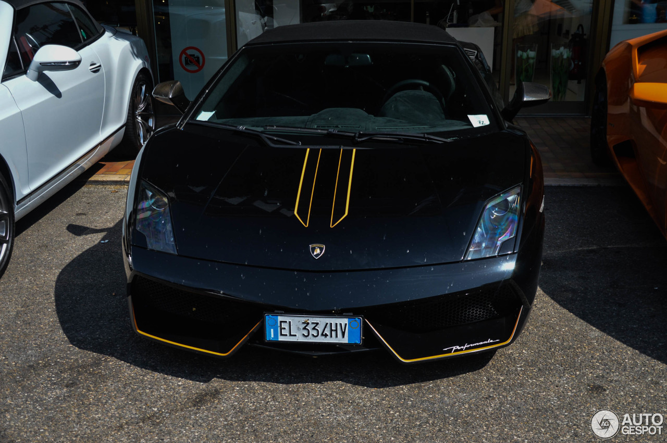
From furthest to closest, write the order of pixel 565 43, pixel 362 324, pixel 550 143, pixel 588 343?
1. pixel 565 43
2. pixel 550 143
3. pixel 588 343
4. pixel 362 324

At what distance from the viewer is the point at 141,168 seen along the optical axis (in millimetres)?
3084

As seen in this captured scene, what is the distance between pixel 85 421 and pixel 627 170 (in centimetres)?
362

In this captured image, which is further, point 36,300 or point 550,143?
point 550,143

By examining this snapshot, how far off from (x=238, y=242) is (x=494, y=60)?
6.07 meters

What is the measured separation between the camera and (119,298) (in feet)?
11.3

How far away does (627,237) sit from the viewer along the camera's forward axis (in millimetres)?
4203

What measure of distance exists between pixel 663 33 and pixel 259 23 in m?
4.86

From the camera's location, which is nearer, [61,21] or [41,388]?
[41,388]

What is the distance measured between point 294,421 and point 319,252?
63 cm

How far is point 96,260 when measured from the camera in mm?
3930

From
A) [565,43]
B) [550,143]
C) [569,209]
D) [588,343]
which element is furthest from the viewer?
[565,43]

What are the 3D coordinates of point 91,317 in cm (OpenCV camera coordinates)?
(-117, 46, 324)

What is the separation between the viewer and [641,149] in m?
4.04

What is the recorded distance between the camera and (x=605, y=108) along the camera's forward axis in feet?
17.2

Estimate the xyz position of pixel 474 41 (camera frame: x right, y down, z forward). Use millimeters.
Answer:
(1649, -2104, 7824)

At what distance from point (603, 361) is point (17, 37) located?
12.5 feet

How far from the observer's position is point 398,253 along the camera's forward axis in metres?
2.51

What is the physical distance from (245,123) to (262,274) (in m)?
1.20

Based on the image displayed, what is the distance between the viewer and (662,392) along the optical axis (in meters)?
2.59

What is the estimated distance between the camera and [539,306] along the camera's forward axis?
333 cm

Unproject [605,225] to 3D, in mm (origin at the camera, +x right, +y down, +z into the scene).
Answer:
(1802, 24, 4426)

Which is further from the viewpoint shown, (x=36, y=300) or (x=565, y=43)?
(x=565, y=43)
